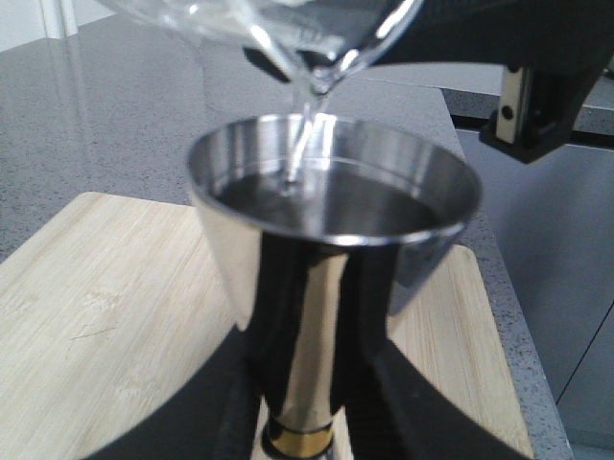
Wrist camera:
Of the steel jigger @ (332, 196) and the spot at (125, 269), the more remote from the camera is the spot at (125, 269).
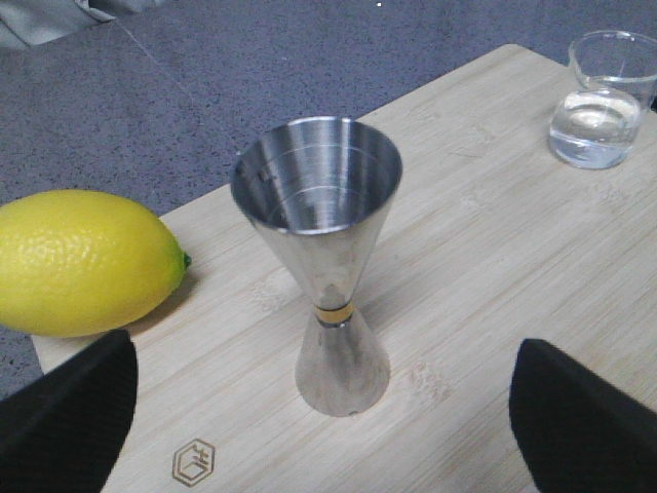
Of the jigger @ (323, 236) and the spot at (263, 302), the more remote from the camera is the spot at (263, 302).
